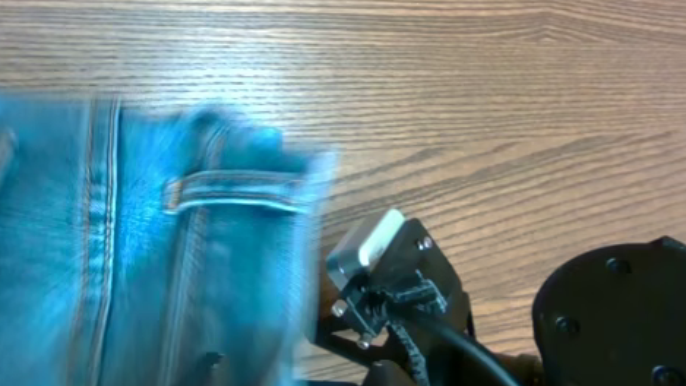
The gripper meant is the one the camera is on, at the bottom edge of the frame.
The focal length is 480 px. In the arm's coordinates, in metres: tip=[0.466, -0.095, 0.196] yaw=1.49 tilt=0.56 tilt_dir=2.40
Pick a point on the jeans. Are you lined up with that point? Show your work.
Jeans: at (73, 239)
Spot straight below the gripper: (176, 259)
Error right in the image ~ -0.055 m
Error up in the image ~ 0.013 m
Image right, in the arm's axes = (cos(yaw), sin(yaw)) = (cos(1.49), sin(1.49)) = (0.081, 0.997)
Image up, in the arm's axes = (-sin(yaw), cos(yaw)) = (-0.997, 0.081)
Move = error right * image right + error up * image up = -0.055 * (0.081, 0.997) + 0.013 * (-0.997, 0.081) = (-0.017, -0.054) m
Goal = tip + move = (0.466, -0.095) + (-0.017, -0.054) = (0.449, -0.149) m
Length of the move = sqrt((-0.017)**2 + (-0.054)**2) = 0.057 m
Lined up (within 0.02 m)? 0.057 >= 0.02, so no
